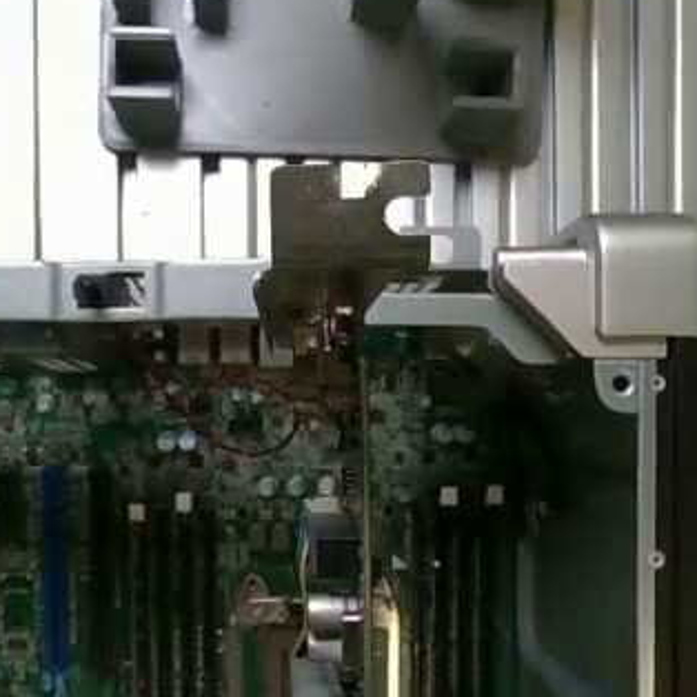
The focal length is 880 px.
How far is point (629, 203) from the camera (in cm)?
41.5
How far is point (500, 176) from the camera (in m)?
0.41
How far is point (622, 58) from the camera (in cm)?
41.4
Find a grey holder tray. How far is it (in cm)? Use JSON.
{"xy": [274, 25], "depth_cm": 40.7}
